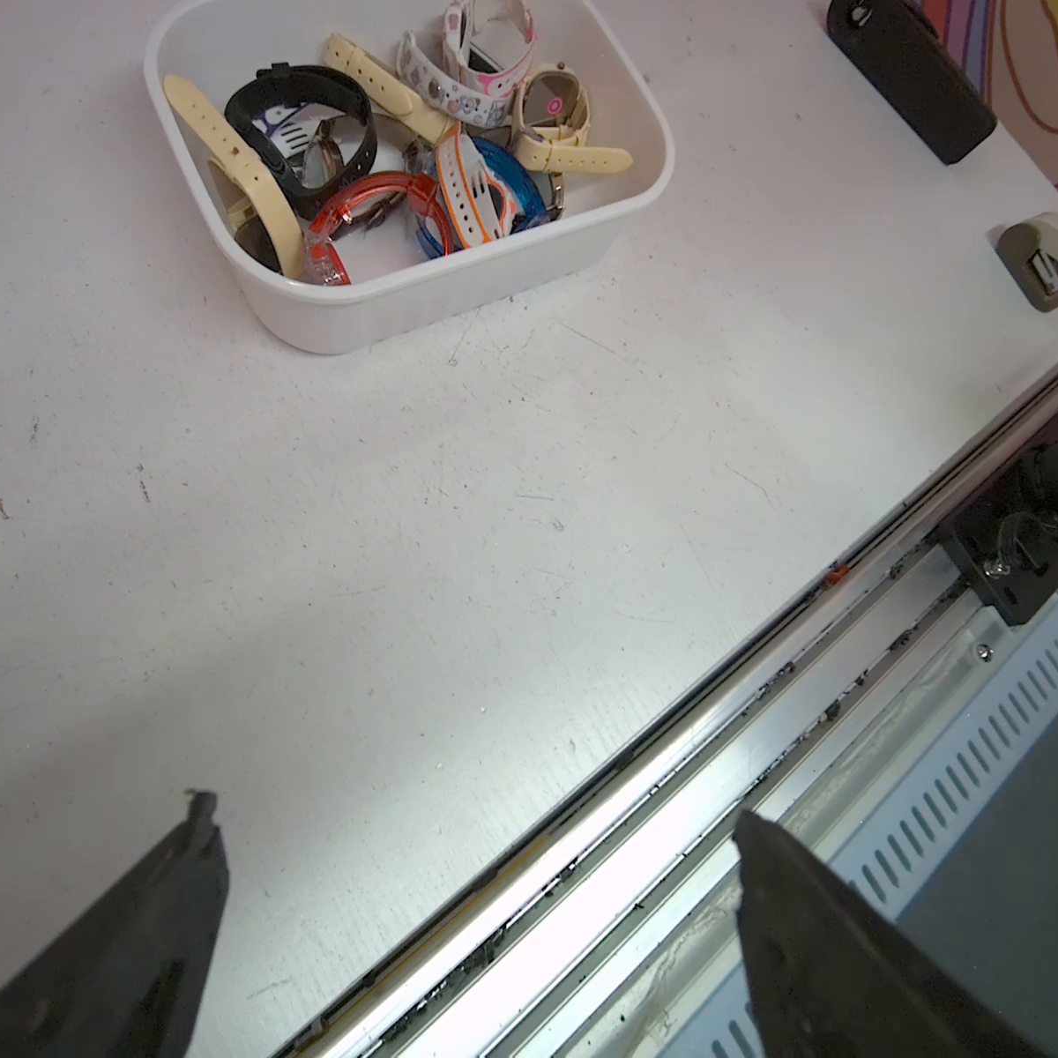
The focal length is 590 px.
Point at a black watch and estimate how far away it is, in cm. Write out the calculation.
Position in the image: (285, 85)
Opposite edges: (269, 69), (352, 181)
Span in pixels = sqrt((352 - 269)^2 + (181 - 69)^2) = 139 px
Actual span: about 6.8 cm
Depth = focal length * actual span / span in pixels = 590 * 6.8 / 139 = 28.9 cm
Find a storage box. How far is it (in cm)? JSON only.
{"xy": [214, 41], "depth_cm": 27.5}
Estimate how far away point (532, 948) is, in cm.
25.2
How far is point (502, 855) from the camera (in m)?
0.260
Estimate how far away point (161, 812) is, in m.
0.235
